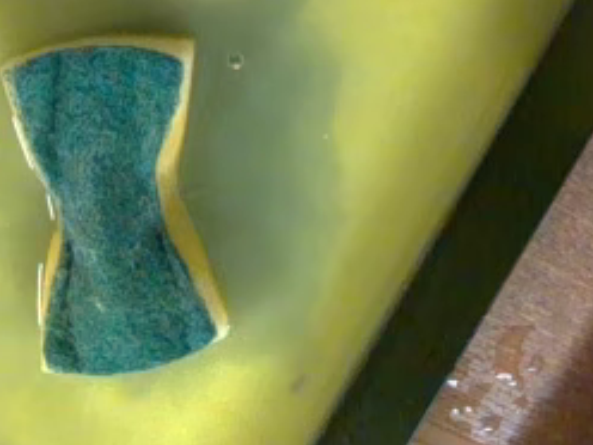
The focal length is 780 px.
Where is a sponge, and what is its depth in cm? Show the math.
Location: (135, 314)
Edge pixels: (95, 38), (135, 368)
Size in the image = sqrt((135 - 95)**2 + (368 - 38)**2) = 332 px
Real size ~ 9.2 cm
Distance = focal length * real size / size in the image = 780 * 9.2 / 332 = 21.6 cm
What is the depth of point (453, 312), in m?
0.222
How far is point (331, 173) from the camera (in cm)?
24.4
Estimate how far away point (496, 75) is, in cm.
24.5
